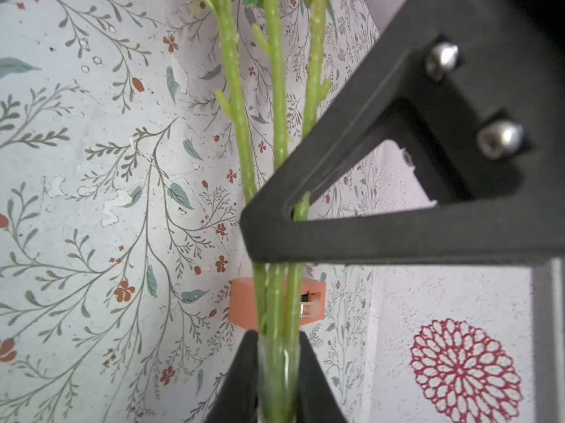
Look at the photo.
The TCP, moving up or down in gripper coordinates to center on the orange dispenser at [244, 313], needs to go 132 millimetres down.
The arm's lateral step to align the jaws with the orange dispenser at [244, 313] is 35 millimetres to the left.
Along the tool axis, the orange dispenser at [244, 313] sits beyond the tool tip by 130 millimetres.
